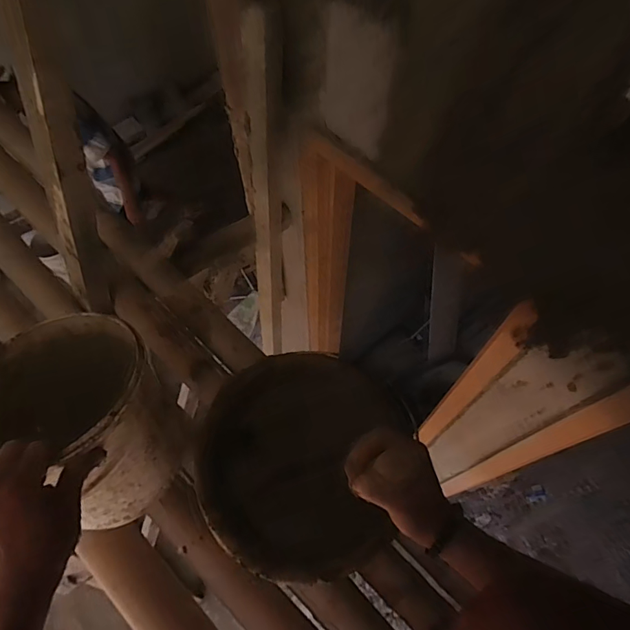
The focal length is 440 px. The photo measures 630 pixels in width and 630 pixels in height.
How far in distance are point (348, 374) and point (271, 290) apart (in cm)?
51.3

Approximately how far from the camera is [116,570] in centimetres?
55.0

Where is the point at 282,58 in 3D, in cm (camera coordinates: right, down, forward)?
(-4.8, -38.8, 67.0)

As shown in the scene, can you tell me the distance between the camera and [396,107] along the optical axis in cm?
59.1

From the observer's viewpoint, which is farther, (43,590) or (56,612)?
(56,612)

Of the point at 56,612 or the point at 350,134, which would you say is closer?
the point at 350,134

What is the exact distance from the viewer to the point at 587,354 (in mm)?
599

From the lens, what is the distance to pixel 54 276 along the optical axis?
849mm

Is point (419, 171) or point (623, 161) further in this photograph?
point (419, 171)

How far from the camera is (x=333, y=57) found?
618 mm

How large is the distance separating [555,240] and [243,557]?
53.4cm

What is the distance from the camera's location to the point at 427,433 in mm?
1158

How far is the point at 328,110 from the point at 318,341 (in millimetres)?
849

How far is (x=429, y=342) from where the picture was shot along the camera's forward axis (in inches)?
101.76

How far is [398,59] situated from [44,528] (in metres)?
0.62

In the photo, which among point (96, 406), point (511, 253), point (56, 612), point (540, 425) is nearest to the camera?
point (96, 406)

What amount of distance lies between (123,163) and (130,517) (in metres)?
2.19

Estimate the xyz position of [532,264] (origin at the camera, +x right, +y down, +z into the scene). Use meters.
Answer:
(0.298, -0.069, 0.607)

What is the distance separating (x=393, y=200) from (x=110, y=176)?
2054mm

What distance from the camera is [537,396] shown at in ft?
2.41

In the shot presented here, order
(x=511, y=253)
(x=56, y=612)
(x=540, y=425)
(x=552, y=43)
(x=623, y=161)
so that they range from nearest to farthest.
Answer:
(x=552, y=43) < (x=623, y=161) < (x=511, y=253) < (x=540, y=425) < (x=56, y=612)

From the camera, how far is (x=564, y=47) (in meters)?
0.40

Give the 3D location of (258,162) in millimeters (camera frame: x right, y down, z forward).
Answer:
(-101, -272, 791)
